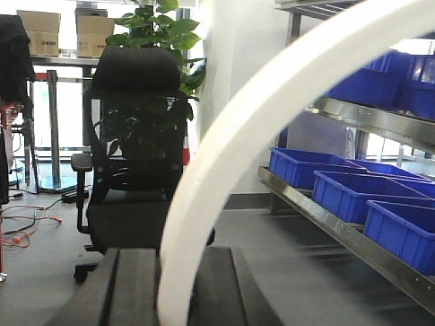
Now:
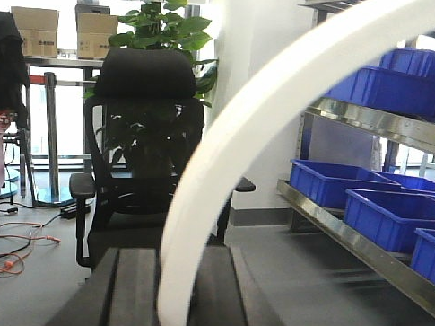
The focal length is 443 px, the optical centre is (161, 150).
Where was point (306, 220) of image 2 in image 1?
[285, 204]
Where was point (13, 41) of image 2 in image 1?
[21, 41]
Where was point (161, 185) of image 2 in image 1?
[153, 166]
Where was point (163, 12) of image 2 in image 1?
[156, 14]
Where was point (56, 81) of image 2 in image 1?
[57, 77]
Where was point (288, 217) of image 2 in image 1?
[269, 201]
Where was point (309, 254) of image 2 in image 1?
[286, 232]
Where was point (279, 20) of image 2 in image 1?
[258, 22]
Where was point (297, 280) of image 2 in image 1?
[273, 253]
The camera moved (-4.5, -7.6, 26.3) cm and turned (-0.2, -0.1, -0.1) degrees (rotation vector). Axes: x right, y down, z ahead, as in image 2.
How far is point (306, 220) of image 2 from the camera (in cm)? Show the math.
Same point in image 1: (285, 204)
Lens distortion: small
With the camera's turn undone = (285, 204) rotated by (0.2, 0.1, 0.1) degrees = (286, 203)
Shift in x = 286 - 306 = -20 px
Pixels from centre = 286 - 161 = 125 px
Depth = (focal length * move right - pixels from centre * move ahead) / shift = (443 * (-4.5) - 125 * 26.3) / (-20) = (-1993.5 - 3287.5) / (-20) = -5281 / (-20) = 264.1 cm
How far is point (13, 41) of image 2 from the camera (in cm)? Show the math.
Same point in image 1: (21, 41)
Lens distortion: small
With the camera's turn undone = (21, 41) rotated by (0.2, 0.1, 0.1) degrees = (22, 39)
Shift in x = 22 - 13 = 9 px, too small to triangulate
Depth by eye ≈ 182.3 cm
